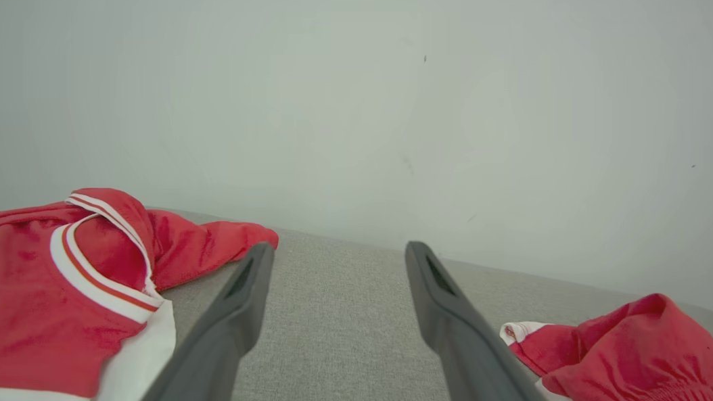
> Which sits in front relative to the camera, the spot at pixel 476,5 or the spot at pixel 331,385?
(1) the spot at pixel 331,385
(2) the spot at pixel 476,5
1
> Depth estimate for the spot at pixel 612,253, please.
(1) 69.4 cm
(2) 40.7 cm
1
> Estimate the true distance between the spot at pixel 476,5 and the spot at pixel 612,253.
(1) 114.4 cm
(2) 55.5 cm
2
> Report the depth value at the spot at pixel 471,152.
(1) 29.0 cm
(2) 58.2 cm
2
> What's the depth of the spot at pixel 387,347 in this frame?
(1) 52.6 cm
(2) 12.6 cm
(3) 25.8 cm
(4) 107.2 cm
3
> Compute the depth of the spot at pixel 297,322 in camera coordinates.
(1) 52.7 cm
(2) 25.8 cm
2
> The spot at pixel 38,225: more than 10 cm from the lens or not?
(1) Yes
(2) No
1
> I need the actual distance from the spot at pixel 297,322 to the spot at pixel 387,347, not the on-screen one.
(1) 3.6 cm
(2) 1.8 cm
(3) 7.3 cm
3
